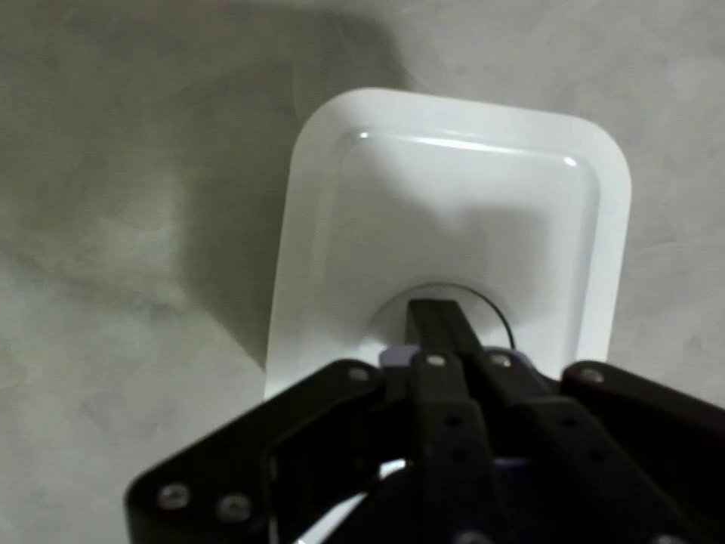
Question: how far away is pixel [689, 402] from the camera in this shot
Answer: 11.6 centimeters

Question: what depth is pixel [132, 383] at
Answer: 32.8 centimeters

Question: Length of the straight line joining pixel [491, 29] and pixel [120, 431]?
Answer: 32.4 centimeters

